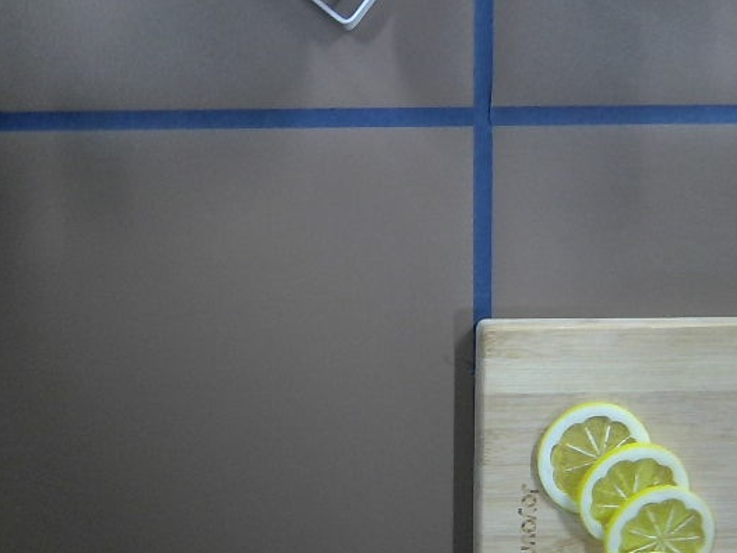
The depth of the spot at 450,208 is 33.6 centimetres.
Measured from the camera, the spot at 462,109 is 33.1 centimetres away.
The spot at 218,232 lies at roughly 33.9 centimetres from the camera.
The camera is separated from the spot at 222,369 by 34.7 centimetres.
In camera coordinates, the spot at 263,412 has a depth of 34.9 centimetres.
From where the picture was taken, the spot at 201,138 is about 33.4 centimetres away.
